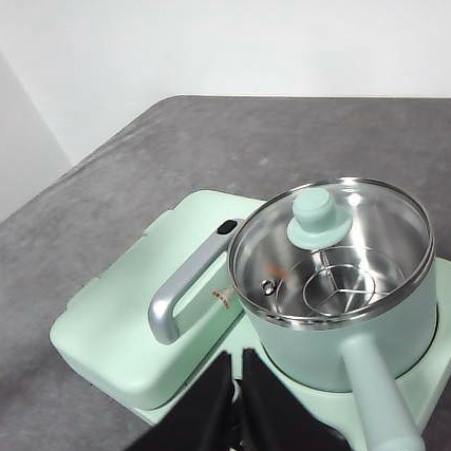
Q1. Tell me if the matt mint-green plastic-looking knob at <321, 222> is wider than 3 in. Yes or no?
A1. No.

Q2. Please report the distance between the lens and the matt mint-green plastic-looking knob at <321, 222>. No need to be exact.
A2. 13 in.

